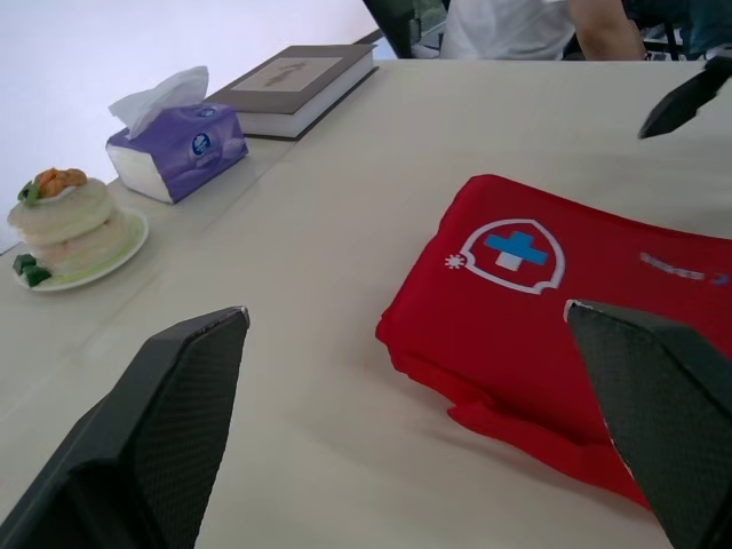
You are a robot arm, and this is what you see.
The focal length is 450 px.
**how much further is the white shirt at [503, 25] than the point at [212, 114] from the cam
[millimetres] Leave out the unit.**
501

**how much further is the point at [271, 182] than the point at [658, 260] from the cam
[millimetres] Leave out the unit.**
236

**how much further is the point at [237, 238] than the point at [659, 329] from the cam
[millimetres] Leave out the unit.**
337

**depth from camera for the point at [18, 270]
[millimetres] Leave out the unit.**
394

**Can you measure the white shirt at [503, 25] to the point at [193, 467] (millimetres)? Leave out the unit.**
1161

**How far is the point at [193, 467] from me, looking through this camera (millimetres)? Leave out the unit.**
70

**Report the point-to-point distance between the point at [212, 114] and the point at [659, 329]. [millimetres] Leave out the unit.**
525

